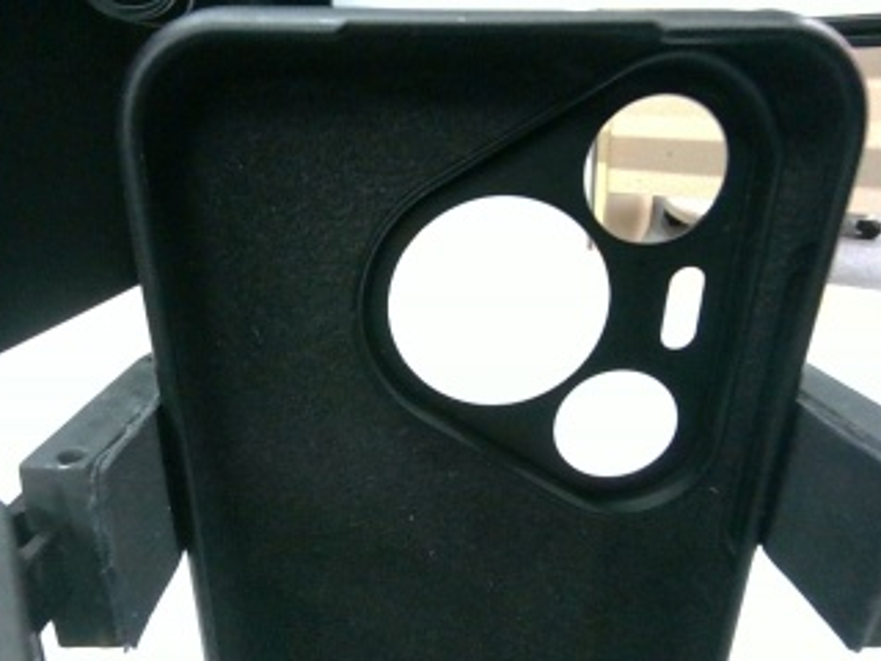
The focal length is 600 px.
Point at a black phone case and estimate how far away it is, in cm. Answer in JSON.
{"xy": [400, 530], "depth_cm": 8.3}
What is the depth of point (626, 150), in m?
1.399
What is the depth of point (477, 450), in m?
0.080
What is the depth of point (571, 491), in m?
0.082
